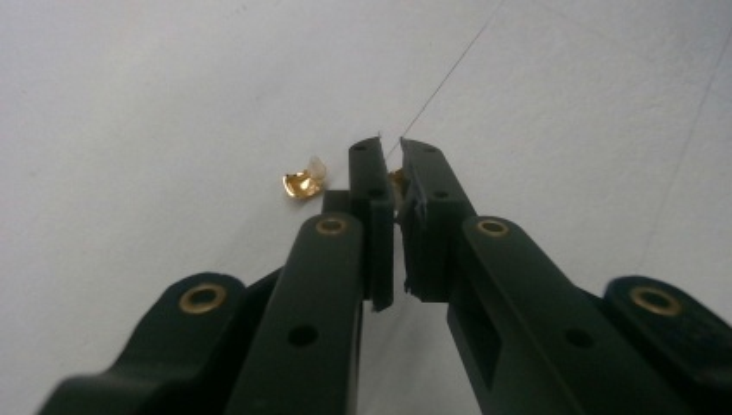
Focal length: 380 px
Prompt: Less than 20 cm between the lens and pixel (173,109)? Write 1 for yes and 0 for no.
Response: 1

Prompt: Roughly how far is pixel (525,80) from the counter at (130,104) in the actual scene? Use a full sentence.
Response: The Euclidean distance from pixel (525,80) to the counter at (130,104) measures 15.4 cm.

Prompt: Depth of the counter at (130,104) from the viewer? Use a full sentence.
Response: The camera is separated from the counter at (130,104) by 13.8 cm.

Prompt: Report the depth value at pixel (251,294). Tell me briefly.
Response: Pixel (251,294) lies at roughly 6.9 cm from the camera.

